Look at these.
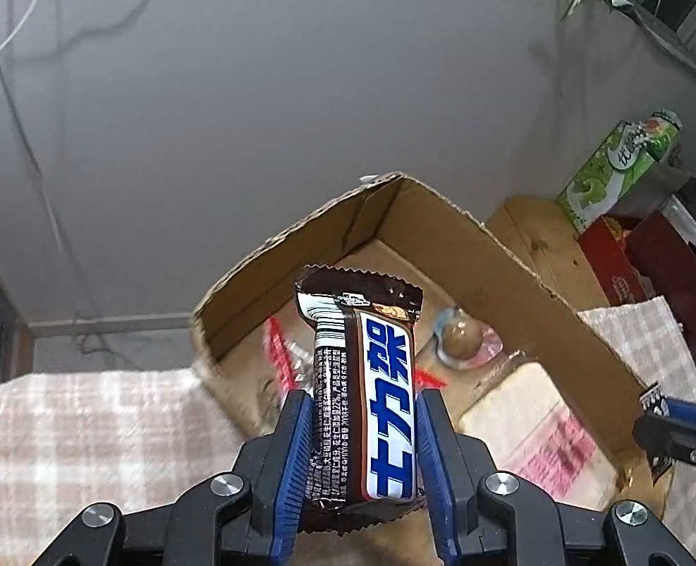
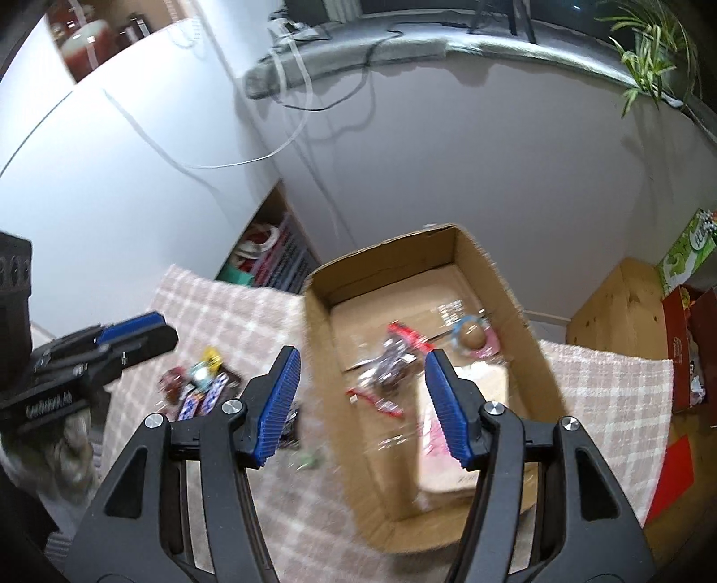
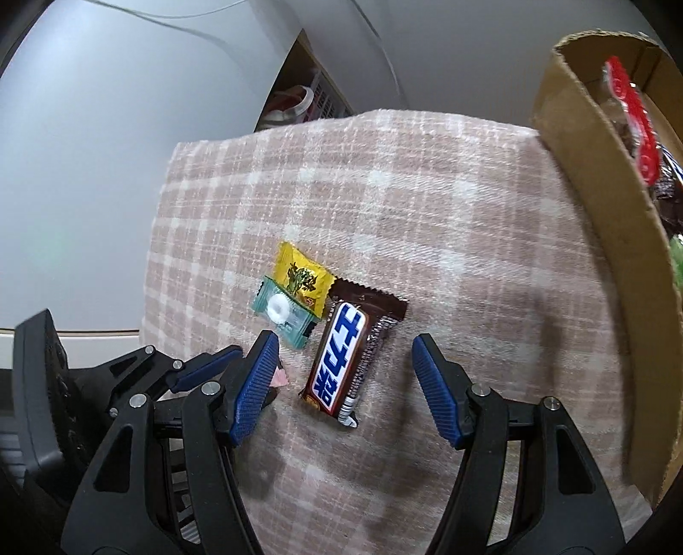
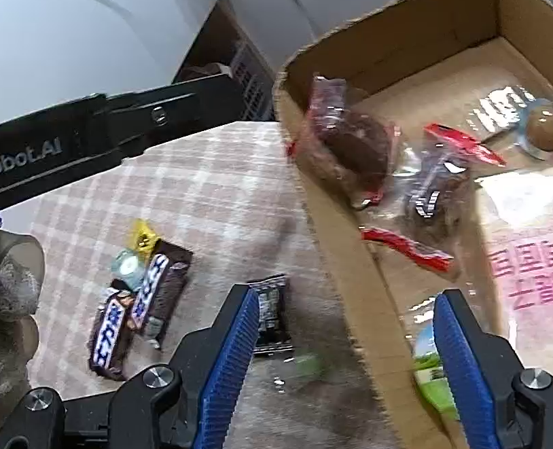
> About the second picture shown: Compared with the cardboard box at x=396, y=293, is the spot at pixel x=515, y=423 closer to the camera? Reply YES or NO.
YES
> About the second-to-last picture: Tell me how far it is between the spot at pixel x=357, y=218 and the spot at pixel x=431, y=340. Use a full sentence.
The segment joining the spot at pixel x=357, y=218 and the spot at pixel x=431, y=340 has a length of 77 mm.
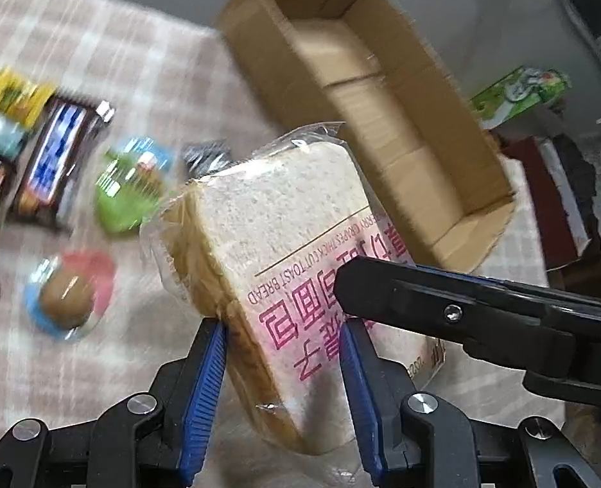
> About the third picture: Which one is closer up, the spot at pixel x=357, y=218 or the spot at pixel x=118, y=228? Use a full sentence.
Of the two, the spot at pixel x=357, y=218 and the spot at pixel x=118, y=228, the one nearest the camera is the spot at pixel x=357, y=218.
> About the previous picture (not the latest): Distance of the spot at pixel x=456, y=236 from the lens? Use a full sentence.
The spot at pixel x=456, y=236 sits 210 mm from the camera.
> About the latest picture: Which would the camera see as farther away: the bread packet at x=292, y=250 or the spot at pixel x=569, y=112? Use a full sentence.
From the camera's viewpoint, the farther of the bread packet at x=292, y=250 and the spot at pixel x=569, y=112 is the spot at pixel x=569, y=112.
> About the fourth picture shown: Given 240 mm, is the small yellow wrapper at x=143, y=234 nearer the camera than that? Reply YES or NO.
NO
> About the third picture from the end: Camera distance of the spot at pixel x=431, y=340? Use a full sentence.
The spot at pixel x=431, y=340 appears at a camera distance of 103 mm.
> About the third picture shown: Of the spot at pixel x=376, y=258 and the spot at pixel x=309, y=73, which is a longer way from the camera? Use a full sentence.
Between the spot at pixel x=376, y=258 and the spot at pixel x=309, y=73, the greater distance from the camera belongs to the spot at pixel x=309, y=73.
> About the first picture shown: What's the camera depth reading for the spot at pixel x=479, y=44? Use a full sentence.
The spot at pixel x=479, y=44 has a depth from the camera of 502 mm.
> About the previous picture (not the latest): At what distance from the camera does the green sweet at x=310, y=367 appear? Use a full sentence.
The green sweet at x=310, y=367 is at a depth of 238 mm.
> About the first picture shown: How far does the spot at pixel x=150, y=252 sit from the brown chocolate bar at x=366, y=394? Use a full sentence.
In the real scene, the brown chocolate bar at x=366, y=394 and the spot at pixel x=150, y=252 are separated by 688 mm, point to point.
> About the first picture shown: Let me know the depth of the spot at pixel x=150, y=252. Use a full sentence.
The camera depth at the spot at pixel x=150, y=252 is 702 mm.
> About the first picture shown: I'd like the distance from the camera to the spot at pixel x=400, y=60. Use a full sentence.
From the lens, the spot at pixel x=400, y=60 is about 507 mm away.
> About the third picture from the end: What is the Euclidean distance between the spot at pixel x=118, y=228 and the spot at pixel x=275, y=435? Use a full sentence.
A straight line from the spot at pixel x=118, y=228 to the spot at pixel x=275, y=435 would be 271 mm long.
